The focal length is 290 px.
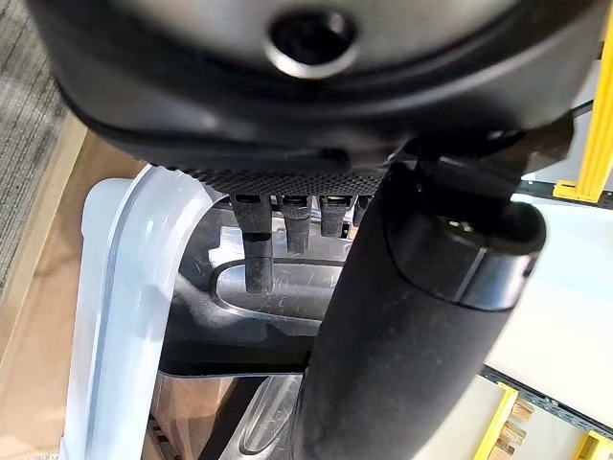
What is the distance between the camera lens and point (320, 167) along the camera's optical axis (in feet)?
0.204

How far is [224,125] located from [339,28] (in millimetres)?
24

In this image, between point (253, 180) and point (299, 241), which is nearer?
point (253, 180)

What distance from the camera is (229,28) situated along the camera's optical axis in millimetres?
40

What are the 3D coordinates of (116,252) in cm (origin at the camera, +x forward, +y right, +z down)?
(18.0, -12.6, 0.7)

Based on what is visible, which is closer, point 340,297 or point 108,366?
point 340,297

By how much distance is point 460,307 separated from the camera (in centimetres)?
6.2

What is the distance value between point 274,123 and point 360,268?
0.039 metres

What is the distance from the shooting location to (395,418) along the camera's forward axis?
8.1cm

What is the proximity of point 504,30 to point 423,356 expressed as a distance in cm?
6.3

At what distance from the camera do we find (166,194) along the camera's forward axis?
178 millimetres

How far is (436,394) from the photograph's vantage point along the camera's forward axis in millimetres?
76

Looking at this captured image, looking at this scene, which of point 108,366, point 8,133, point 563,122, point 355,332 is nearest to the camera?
point 563,122

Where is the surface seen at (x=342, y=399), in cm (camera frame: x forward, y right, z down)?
(8.4, 0.6, 4.5)

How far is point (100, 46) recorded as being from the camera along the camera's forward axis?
1.68 inches

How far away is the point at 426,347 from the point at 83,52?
3.32 inches

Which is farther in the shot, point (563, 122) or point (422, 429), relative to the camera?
point (422, 429)

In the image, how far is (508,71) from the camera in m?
0.041

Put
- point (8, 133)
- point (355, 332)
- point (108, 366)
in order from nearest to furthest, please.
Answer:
point (355, 332) → point (108, 366) → point (8, 133)

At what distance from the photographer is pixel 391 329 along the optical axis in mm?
69

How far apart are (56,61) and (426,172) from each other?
6.7cm

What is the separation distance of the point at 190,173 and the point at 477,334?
0.261 ft

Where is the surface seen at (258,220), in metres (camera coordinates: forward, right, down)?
(0.153, -0.033, -0.011)
